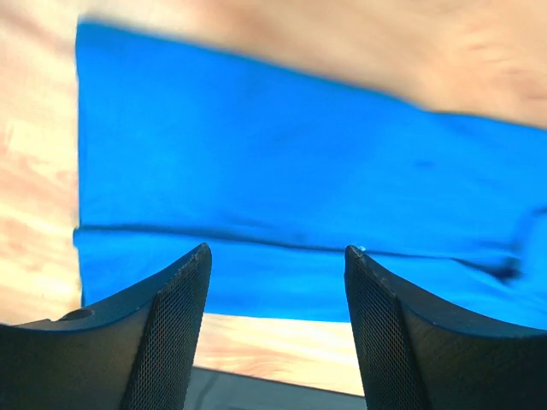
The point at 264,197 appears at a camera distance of 10 in.
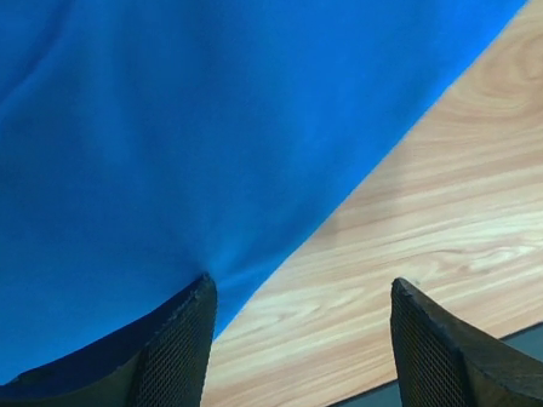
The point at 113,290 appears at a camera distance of 5 in.
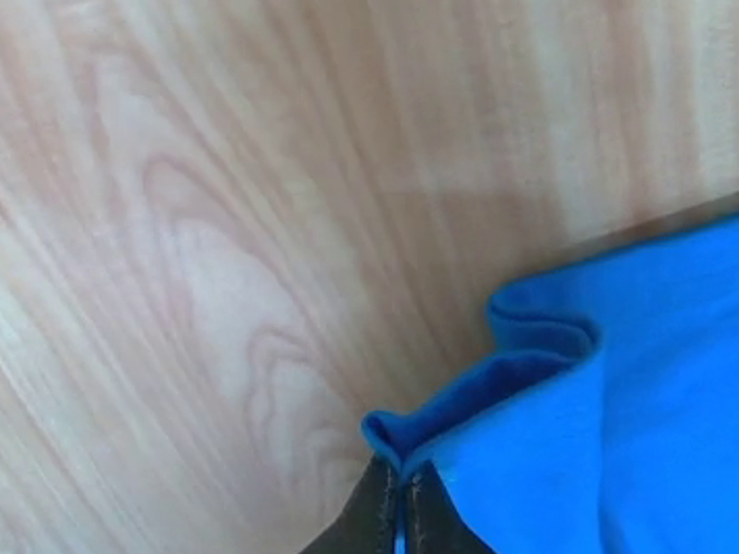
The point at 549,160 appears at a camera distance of 6 in.
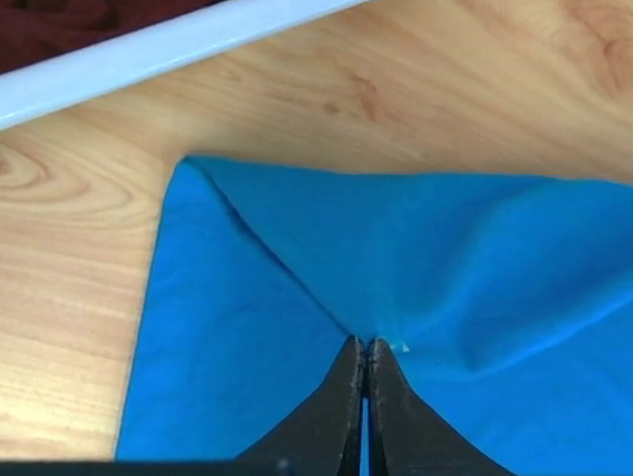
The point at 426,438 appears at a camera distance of 3 in.
